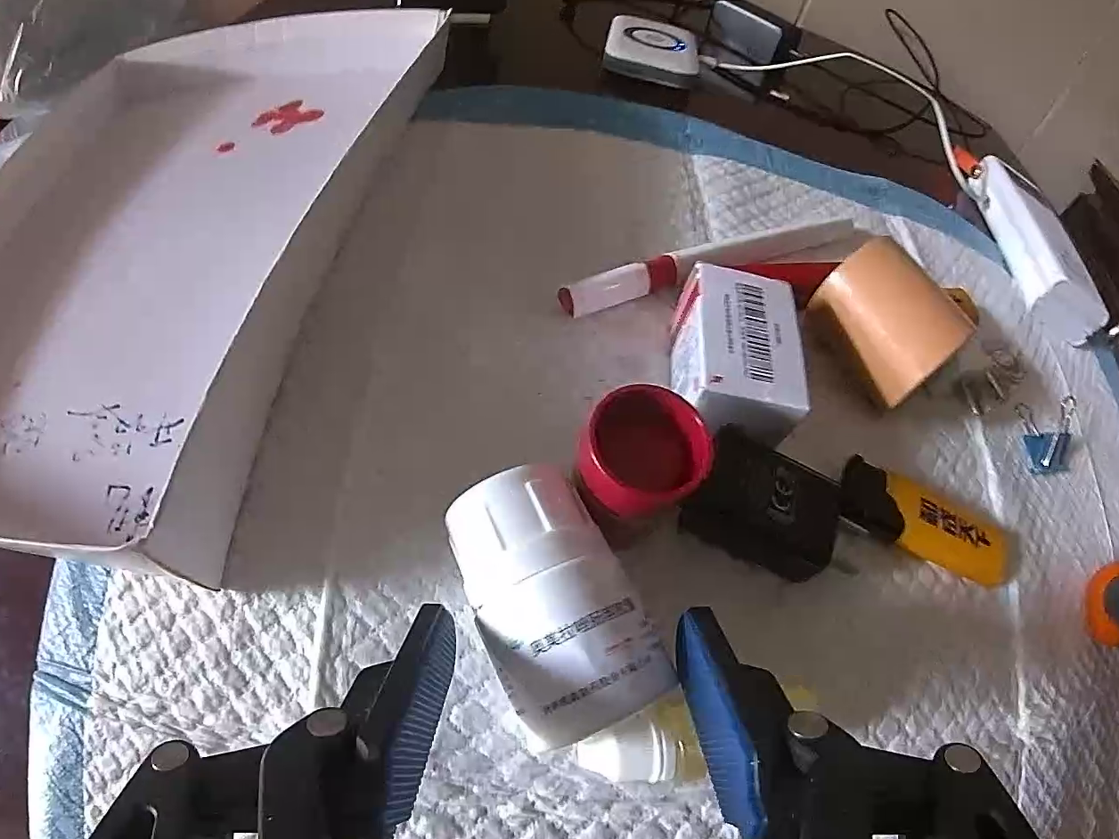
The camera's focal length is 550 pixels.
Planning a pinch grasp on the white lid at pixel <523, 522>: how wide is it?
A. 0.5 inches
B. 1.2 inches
B
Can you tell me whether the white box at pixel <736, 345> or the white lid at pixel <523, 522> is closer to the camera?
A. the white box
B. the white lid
B
